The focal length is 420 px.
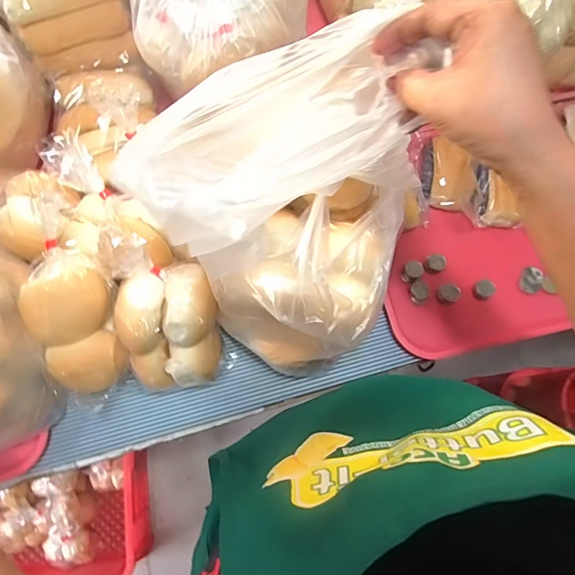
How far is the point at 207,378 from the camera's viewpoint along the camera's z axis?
0.47 metres

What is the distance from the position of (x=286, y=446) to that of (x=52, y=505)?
3.127 feet

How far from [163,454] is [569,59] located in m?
1.27

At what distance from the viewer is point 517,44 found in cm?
23.6

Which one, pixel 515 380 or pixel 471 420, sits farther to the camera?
pixel 515 380

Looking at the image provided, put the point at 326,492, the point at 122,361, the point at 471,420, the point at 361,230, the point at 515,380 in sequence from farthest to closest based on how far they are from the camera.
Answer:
the point at 515,380, the point at 122,361, the point at 361,230, the point at 471,420, the point at 326,492

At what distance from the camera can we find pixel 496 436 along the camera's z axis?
0.25 metres

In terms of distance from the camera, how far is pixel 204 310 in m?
0.43

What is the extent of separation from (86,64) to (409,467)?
619 millimetres

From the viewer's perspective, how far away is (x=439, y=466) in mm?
211

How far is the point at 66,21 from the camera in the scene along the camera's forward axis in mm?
517

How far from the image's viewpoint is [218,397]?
0.52 m

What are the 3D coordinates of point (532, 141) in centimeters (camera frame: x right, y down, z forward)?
(13.5, -8.1, 24.3)

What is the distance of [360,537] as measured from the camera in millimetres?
185

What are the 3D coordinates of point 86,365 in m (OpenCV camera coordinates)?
(-0.212, 0.083, 0.429)

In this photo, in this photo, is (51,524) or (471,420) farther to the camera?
(51,524)

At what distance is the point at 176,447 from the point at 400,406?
110.0 cm

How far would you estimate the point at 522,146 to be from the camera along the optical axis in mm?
244

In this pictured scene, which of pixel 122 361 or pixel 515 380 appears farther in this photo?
pixel 515 380

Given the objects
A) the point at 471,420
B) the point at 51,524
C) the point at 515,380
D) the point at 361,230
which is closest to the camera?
the point at 471,420

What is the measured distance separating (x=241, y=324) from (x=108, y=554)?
104.7 cm

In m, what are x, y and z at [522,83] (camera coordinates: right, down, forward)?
(0.128, -0.111, 0.239)

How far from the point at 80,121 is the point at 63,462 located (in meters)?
0.43
